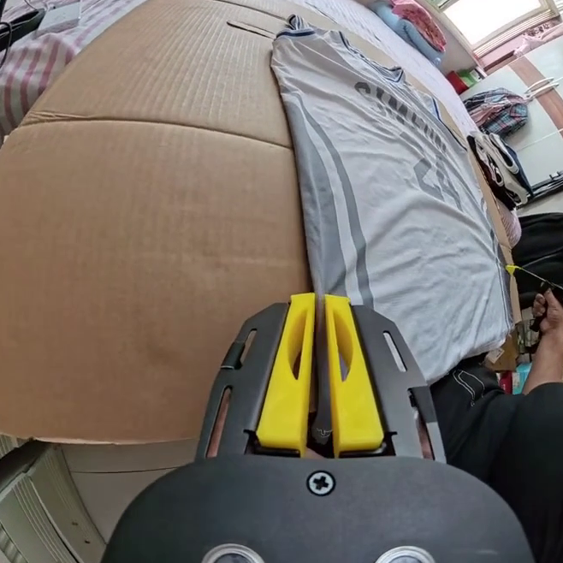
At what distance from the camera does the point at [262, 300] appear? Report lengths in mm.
172 millimetres.

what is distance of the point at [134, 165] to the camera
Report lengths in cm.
15 centimetres.

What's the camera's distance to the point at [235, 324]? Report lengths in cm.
16 centimetres.

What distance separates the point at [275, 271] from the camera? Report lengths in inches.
7 inches.

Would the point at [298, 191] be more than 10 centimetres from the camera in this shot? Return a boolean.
True

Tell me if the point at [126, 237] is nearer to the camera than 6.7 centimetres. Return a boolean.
False

